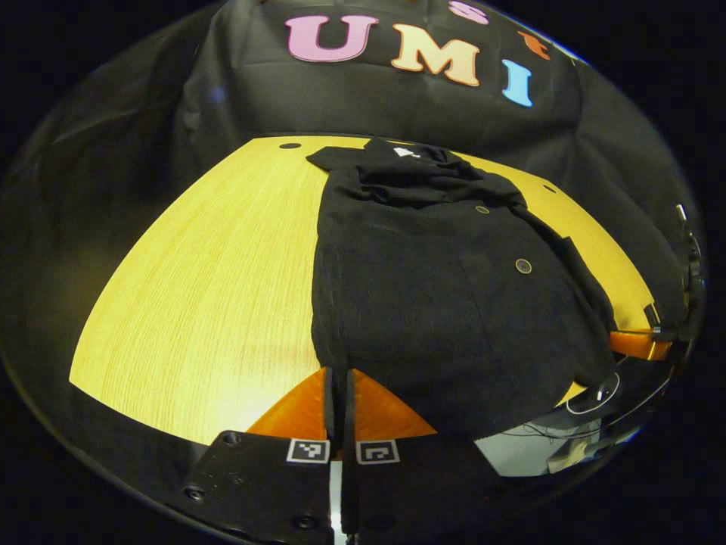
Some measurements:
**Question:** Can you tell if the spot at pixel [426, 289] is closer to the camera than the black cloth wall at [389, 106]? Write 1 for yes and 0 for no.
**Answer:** 1

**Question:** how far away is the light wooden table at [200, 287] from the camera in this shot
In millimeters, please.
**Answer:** Approx. 169 millimeters

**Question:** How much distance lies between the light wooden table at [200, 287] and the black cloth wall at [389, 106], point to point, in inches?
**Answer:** Approx. 33.9 inches

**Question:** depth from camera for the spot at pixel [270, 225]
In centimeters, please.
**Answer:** Approx. 24.1 centimeters

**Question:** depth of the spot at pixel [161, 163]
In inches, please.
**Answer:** Approx. 17.6 inches

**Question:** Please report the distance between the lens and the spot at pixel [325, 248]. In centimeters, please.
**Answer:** Approx. 21.1 centimeters

